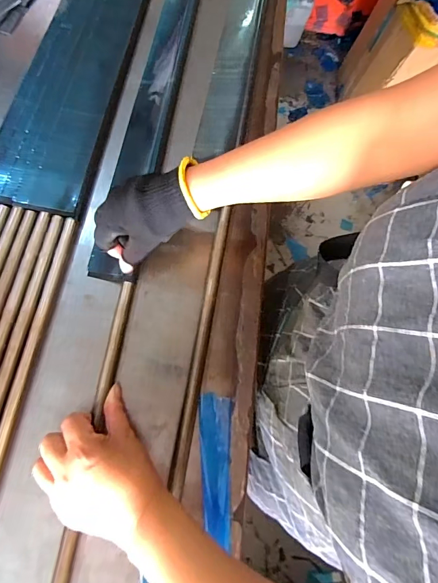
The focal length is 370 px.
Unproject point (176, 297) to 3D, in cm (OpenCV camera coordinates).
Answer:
(-5.6, 0.0, 45.9)

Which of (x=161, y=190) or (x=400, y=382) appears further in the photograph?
(x=161, y=190)

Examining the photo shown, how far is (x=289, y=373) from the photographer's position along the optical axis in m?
0.422

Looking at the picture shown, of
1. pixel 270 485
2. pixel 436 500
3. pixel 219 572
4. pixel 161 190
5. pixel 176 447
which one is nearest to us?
pixel 436 500

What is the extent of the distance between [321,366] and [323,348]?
0.019m

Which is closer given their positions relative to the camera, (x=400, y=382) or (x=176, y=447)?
(x=400, y=382)

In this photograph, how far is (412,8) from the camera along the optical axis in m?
0.984

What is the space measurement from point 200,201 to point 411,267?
21.0 cm

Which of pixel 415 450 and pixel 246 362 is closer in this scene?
pixel 415 450

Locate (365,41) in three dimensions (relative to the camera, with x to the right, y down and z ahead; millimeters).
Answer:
(524, -914, 1256)

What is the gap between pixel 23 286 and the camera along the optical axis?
42.4 centimetres

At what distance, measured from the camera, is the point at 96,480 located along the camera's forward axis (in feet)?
1.160

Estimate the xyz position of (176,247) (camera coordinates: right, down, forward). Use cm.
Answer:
(-5.8, -6.2, 47.4)

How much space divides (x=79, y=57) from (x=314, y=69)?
136.8 centimetres

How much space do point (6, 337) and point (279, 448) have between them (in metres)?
0.320

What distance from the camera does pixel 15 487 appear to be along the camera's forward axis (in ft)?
1.274

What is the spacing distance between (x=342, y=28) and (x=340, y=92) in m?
0.417

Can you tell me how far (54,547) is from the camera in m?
0.401

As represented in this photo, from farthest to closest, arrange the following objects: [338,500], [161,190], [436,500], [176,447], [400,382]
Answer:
[176,447] → [161,190] → [338,500] → [400,382] → [436,500]

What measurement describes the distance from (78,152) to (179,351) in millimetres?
288

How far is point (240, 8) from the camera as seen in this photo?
0.593 metres

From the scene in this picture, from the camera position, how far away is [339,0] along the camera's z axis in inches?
56.67

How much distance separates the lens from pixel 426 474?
198 mm
